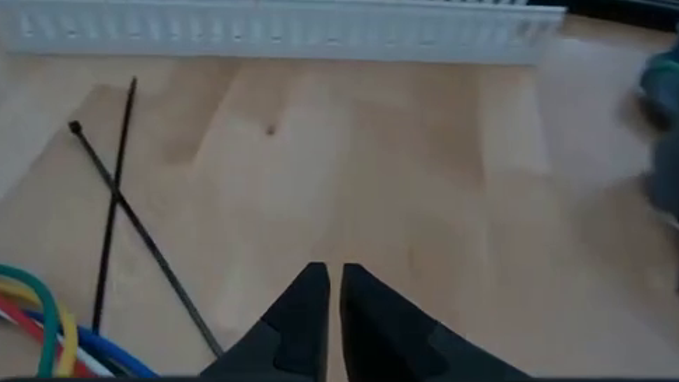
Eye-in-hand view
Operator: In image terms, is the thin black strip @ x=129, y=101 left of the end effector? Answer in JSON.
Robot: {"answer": true}
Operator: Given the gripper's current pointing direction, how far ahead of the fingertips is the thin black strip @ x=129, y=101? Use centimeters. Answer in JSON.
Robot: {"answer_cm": 20.8}
